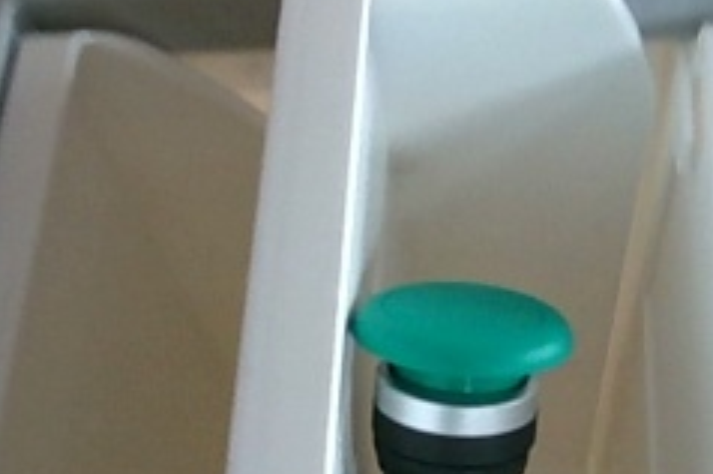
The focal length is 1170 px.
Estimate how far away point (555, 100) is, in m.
0.233
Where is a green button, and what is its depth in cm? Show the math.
Pixel: (456, 337)
Opposite edges: (462, 283), (462, 403)
Span in the image = 403 - 283 = 120 px
Actual span: about 2.1 cm
Distance = focal length * actual span / span in the image = 1170 * 2.1 / 120 = 20.5 cm
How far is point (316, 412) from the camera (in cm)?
14.2
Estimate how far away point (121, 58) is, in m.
0.230
